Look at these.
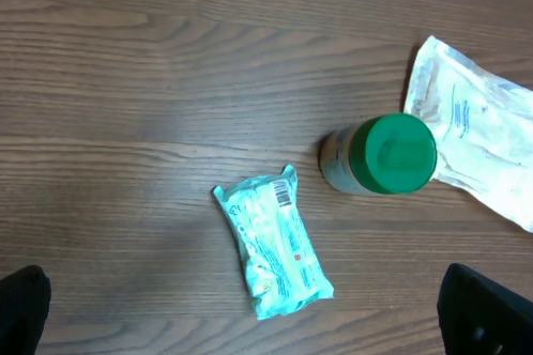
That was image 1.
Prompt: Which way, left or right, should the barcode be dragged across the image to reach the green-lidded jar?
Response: right

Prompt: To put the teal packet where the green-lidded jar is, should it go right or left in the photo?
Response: right

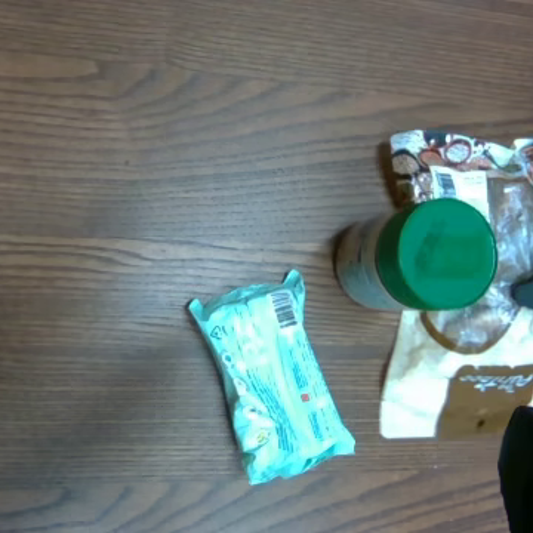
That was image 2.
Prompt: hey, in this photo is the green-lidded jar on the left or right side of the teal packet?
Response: right

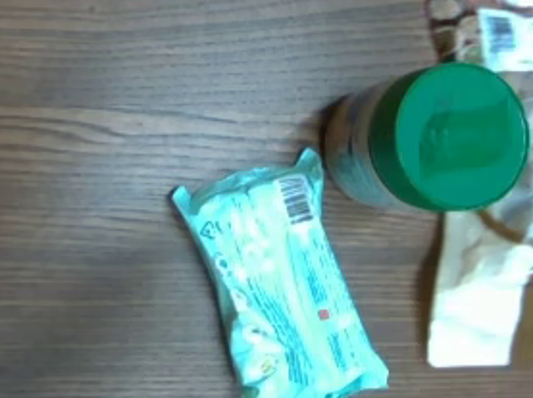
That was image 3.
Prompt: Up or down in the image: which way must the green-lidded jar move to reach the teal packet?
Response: down

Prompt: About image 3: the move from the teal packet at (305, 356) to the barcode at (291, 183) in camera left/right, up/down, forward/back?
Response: 0.2 inches to the left, 3.4 inches up and 0.4 inches forward

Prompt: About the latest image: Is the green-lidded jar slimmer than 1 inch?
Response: no

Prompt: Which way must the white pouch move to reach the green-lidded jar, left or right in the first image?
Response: left

